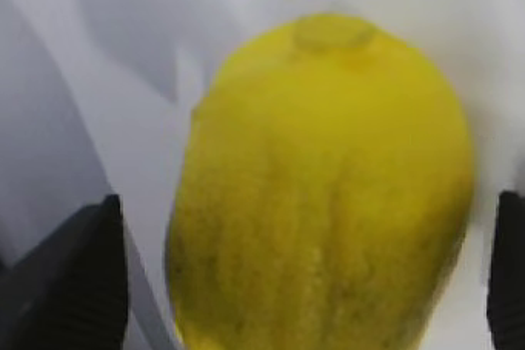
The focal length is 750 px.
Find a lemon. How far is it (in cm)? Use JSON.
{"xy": [324, 199], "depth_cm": 9.8}
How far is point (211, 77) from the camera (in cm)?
16.0
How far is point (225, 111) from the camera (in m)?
0.105
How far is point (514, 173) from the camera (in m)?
0.122
